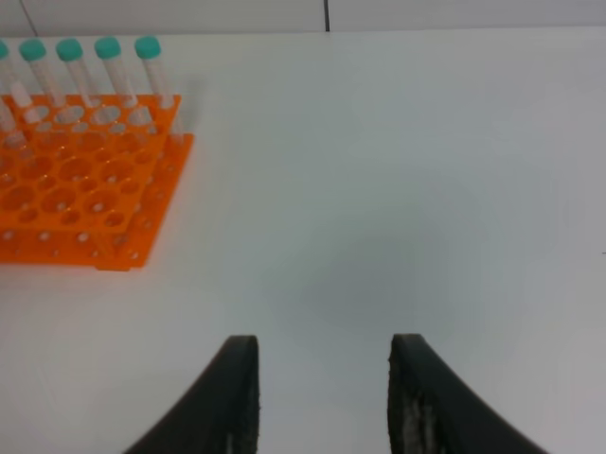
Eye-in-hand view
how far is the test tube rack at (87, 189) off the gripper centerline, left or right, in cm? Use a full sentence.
The arm's lateral step to align the jaws with the test tube rack at (87, 189) is 17.4 cm to the left.
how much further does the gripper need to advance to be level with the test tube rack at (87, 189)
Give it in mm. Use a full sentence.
Along where the gripper points, the separation between its tips and the test tube rack at (87, 189) is 339 mm.
